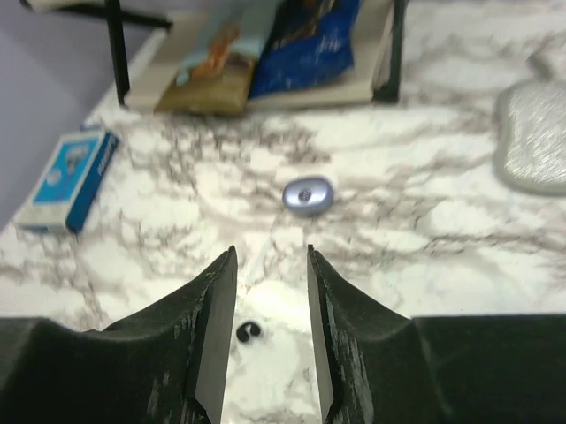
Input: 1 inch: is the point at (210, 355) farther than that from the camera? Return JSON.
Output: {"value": true}
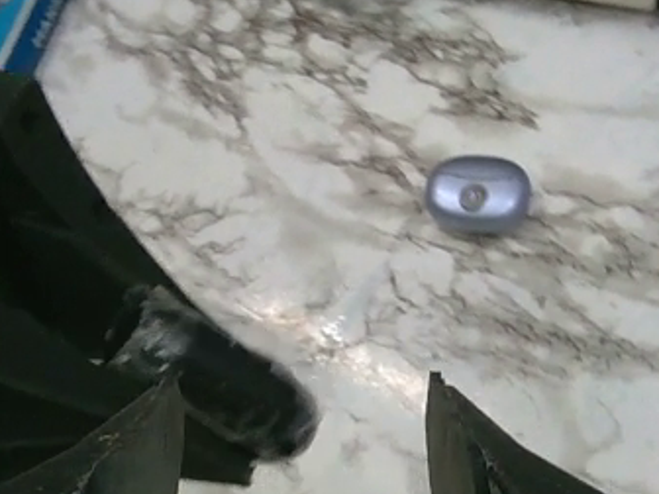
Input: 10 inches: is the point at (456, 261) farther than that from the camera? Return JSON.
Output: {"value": true}
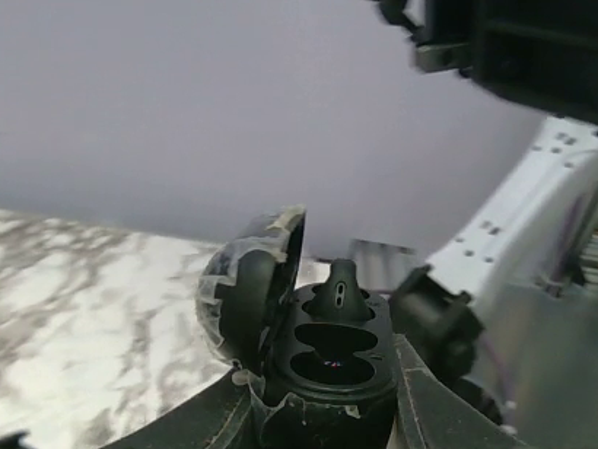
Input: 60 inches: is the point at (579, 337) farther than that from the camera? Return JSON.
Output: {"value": false}
